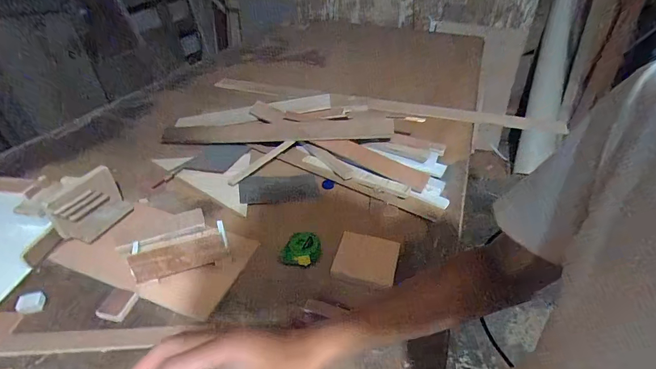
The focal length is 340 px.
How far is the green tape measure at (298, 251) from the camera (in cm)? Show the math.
Endpoints: (280, 251), (321, 251)
Physical size ≈ 8.0 cm
Size in pixels = 321 − 280 = 41 px
Distance = focal length × physical size / size in pixels = 340 × 8.0 / 41 = 66.3 cm
